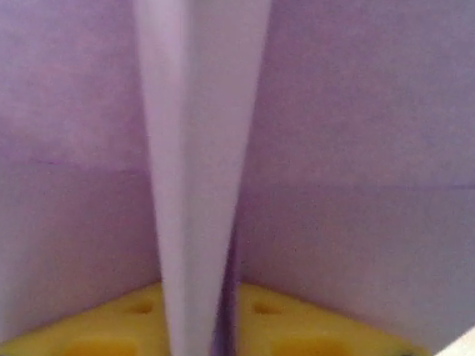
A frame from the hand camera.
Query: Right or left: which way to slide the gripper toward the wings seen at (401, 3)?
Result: Right!
